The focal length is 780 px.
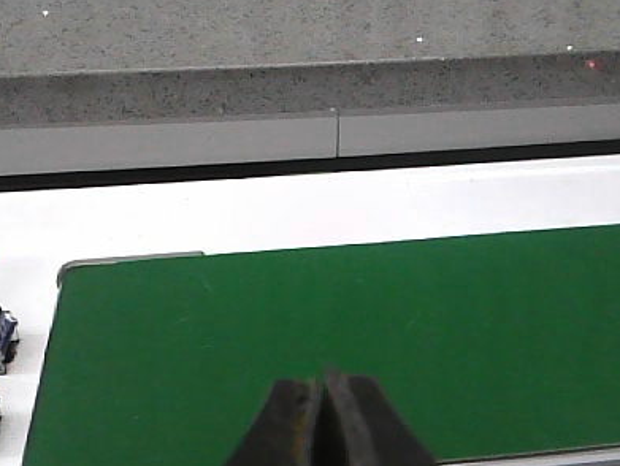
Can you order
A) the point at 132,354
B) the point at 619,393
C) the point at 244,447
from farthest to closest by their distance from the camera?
the point at 132,354 > the point at 619,393 > the point at 244,447

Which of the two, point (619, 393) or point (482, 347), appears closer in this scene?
point (619, 393)

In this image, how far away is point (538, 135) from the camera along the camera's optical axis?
0.631 metres

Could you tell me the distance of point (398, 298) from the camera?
0.402 m

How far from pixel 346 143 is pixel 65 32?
0.758 ft

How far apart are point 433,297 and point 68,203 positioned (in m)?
0.314

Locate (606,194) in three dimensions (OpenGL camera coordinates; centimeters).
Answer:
(22.5, 2.9, -59.0)

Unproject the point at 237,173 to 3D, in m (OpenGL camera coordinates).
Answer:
(-0.058, 0.048, -0.623)

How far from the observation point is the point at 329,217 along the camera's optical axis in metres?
0.574

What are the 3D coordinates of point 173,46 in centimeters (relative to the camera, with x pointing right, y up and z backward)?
(-10.1, 13.8, -58.2)

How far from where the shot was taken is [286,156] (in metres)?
0.618

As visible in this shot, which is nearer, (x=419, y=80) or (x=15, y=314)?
(x=15, y=314)

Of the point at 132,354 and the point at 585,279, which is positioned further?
the point at 585,279

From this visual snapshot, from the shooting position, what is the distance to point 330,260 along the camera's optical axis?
428 millimetres

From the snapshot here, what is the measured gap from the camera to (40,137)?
0.585 metres

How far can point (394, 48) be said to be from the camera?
57.8 cm

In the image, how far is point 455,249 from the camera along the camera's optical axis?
43.4cm

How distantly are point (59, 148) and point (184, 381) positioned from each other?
0.299 meters

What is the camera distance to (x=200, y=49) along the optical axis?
57.9cm

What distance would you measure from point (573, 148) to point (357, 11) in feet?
0.683

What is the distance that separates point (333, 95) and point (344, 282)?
213mm

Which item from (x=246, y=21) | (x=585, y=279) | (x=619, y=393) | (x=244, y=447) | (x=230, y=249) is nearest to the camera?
(x=244, y=447)

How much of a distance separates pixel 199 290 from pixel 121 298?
0.040m
